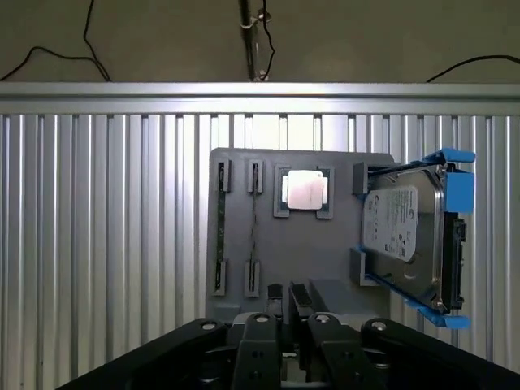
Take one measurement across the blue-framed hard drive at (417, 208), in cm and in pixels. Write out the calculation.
Real span ≈ 10.4 cm
Endpoints: (408, 295), (423, 160)
Span in the image = √((423 − 408)² + (295 − 160)²) = 136 px
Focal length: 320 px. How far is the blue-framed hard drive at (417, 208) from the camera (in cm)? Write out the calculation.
Distance from the camera = focal length × real span ÷ span in the image = 320 × 10.4 ÷ 136 = 24.5 cm
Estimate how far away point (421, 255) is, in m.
0.229
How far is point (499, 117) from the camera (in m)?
0.369
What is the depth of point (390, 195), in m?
0.284
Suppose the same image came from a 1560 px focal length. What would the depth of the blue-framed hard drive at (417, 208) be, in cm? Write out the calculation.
Distance from the camera = focal length × real span ÷ span in the image = 1560 × 10.4 ÷ 136 = 119.3 cm
